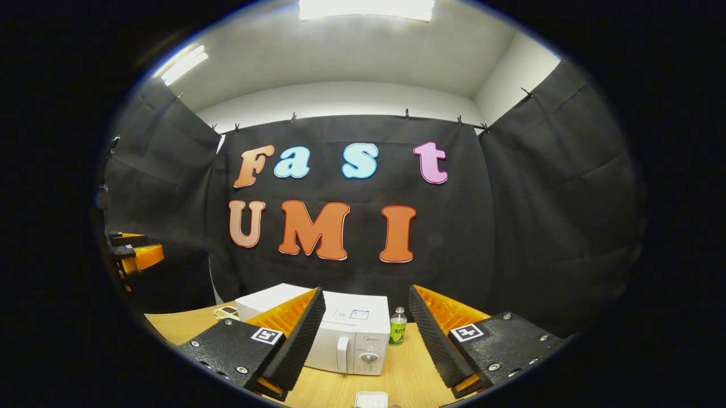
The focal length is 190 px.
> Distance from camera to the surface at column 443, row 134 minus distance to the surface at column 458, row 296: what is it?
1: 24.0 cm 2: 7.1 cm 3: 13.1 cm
1
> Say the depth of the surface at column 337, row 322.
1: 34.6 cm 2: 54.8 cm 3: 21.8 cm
1
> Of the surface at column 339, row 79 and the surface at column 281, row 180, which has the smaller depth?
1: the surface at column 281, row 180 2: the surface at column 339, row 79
1
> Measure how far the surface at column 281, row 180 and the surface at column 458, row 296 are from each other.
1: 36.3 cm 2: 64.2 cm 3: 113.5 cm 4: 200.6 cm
3
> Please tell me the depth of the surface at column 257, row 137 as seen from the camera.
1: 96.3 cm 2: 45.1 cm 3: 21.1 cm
1
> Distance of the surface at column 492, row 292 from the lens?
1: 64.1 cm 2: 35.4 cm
1
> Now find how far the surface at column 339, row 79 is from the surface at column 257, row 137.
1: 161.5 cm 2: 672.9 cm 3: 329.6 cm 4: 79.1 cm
1
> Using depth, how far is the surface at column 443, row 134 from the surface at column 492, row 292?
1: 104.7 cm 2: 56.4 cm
1
